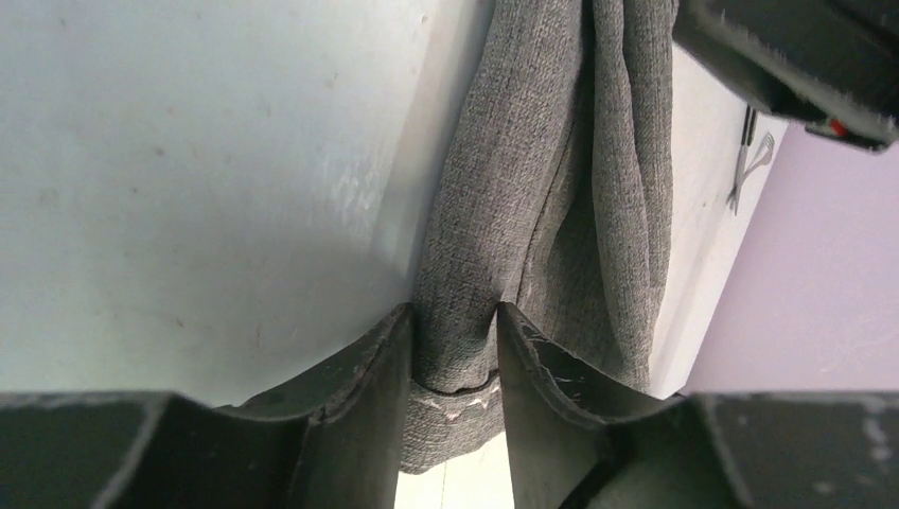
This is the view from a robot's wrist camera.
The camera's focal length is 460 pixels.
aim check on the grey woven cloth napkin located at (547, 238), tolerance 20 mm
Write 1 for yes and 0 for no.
0
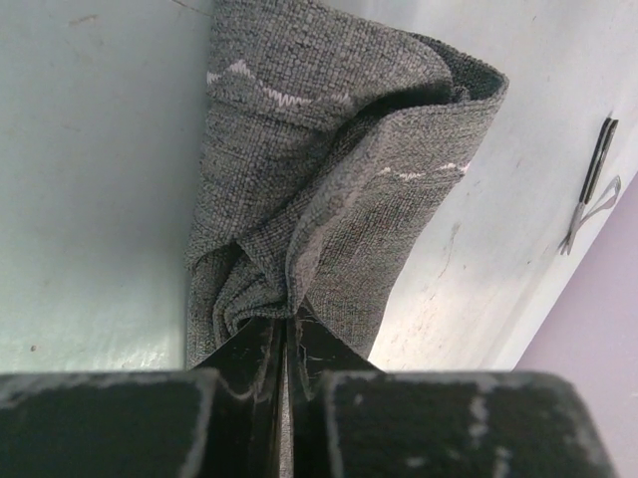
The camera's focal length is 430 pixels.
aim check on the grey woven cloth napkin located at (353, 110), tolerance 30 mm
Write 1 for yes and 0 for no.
0
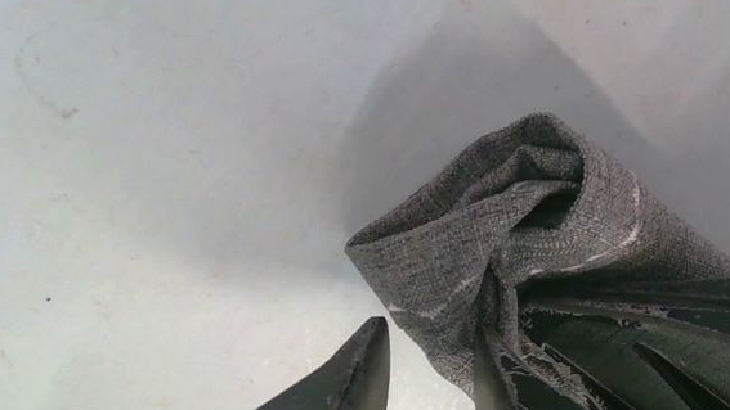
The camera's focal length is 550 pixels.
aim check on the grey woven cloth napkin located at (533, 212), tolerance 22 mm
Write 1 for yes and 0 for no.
0
